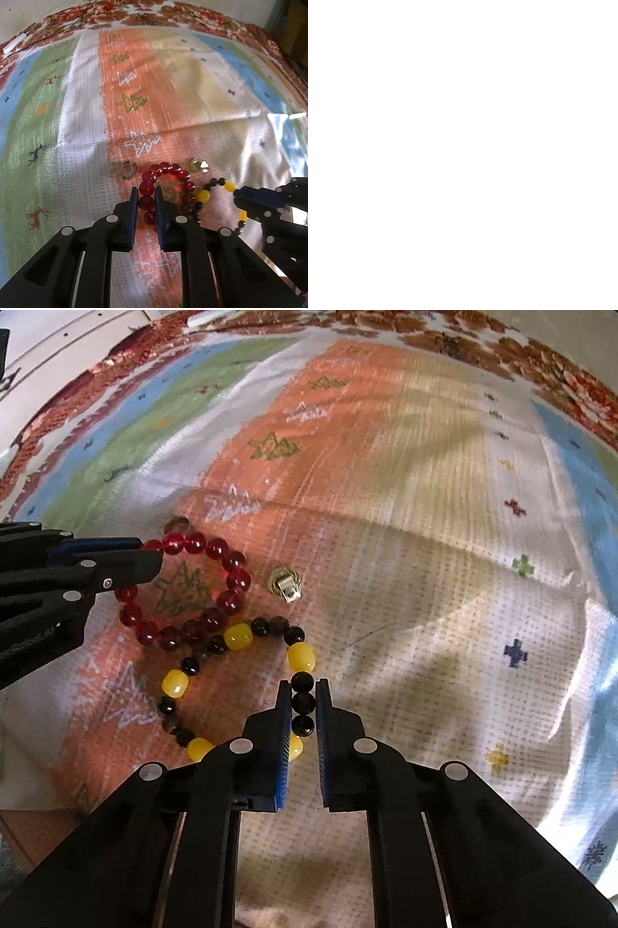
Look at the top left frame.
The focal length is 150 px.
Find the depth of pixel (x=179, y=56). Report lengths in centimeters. 26.8 cm
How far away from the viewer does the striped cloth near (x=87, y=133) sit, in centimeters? 16.5 cm
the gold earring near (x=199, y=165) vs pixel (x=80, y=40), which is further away pixel (x=80, y=40)
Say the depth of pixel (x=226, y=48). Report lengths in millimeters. 358 mm
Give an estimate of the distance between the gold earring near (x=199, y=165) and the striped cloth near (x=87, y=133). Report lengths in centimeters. 14.2 cm
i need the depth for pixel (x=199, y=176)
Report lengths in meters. 0.161 m
